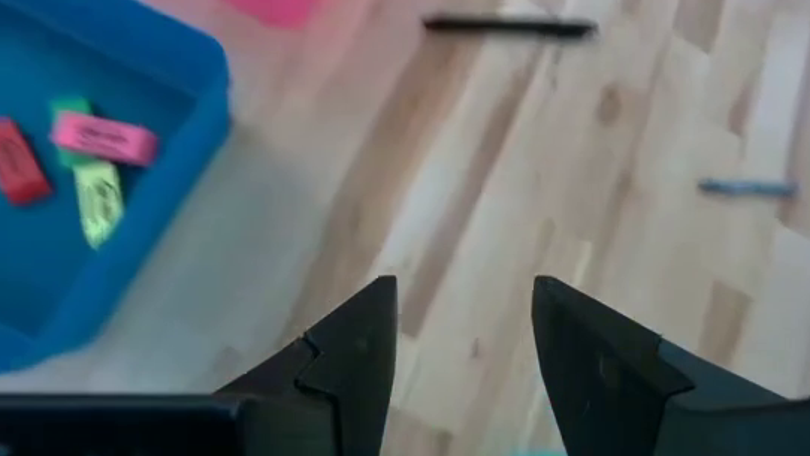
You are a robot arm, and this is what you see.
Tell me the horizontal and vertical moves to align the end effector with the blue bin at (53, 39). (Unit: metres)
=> left 0.249 meters and up 0.057 meters
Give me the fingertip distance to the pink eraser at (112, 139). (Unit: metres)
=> approx. 0.268 meters
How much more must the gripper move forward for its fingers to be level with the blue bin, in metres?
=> approx. 0.225 meters
